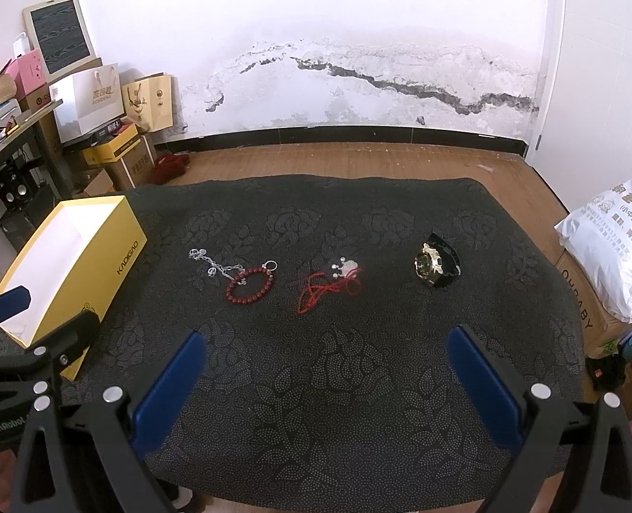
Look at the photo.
- the spot at (x=226, y=322) depth value: 37.4 cm.
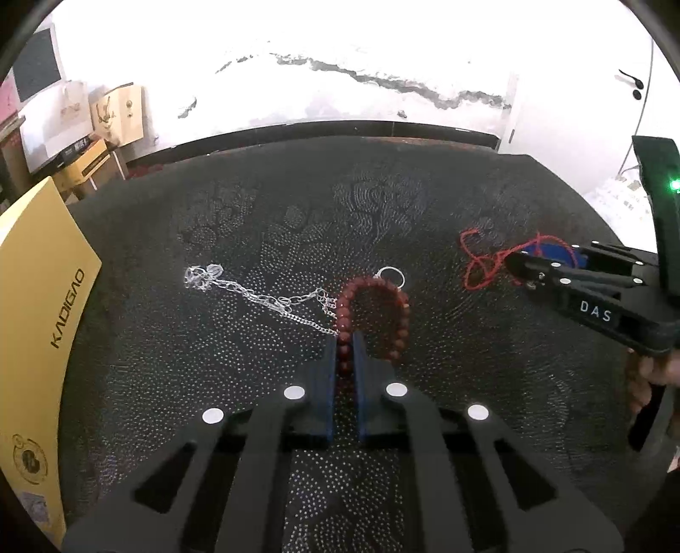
- the spot at (x=354, y=113) depth value: 127.1 cm.
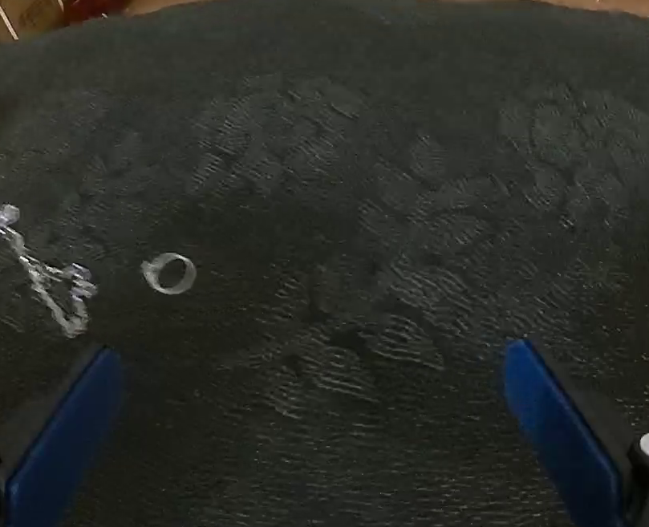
- the spot at (x=415, y=329) depth value: 18.4 cm.
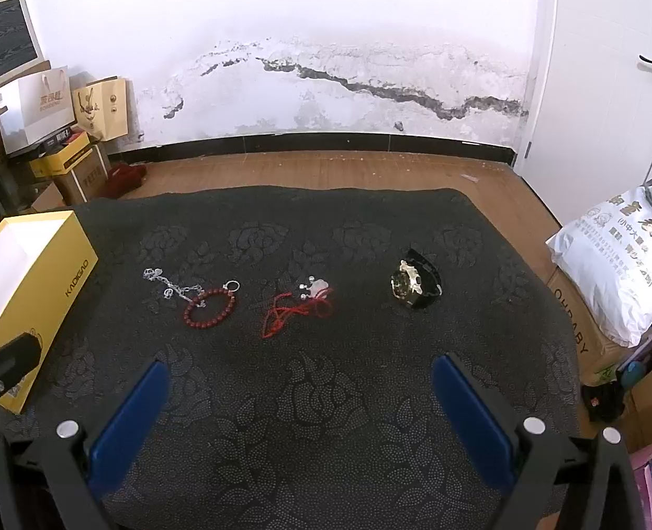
- the spot at (x=252, y=183) depth value: 145.1 cm.
